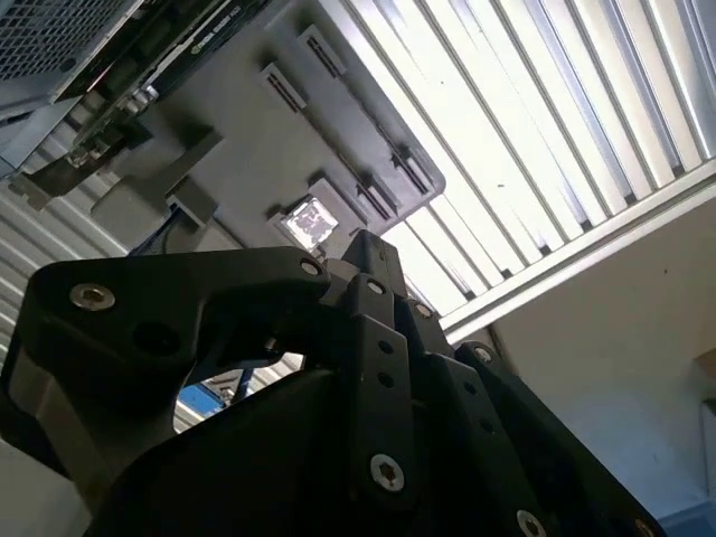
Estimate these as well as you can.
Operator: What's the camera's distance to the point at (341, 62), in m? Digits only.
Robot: 0.305
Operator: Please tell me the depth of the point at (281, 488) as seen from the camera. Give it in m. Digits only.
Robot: 0.062
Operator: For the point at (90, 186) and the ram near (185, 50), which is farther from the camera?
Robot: point at (90, 186)
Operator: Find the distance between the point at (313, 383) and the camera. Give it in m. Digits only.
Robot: 0.083
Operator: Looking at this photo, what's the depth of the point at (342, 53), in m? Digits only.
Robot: 0.311
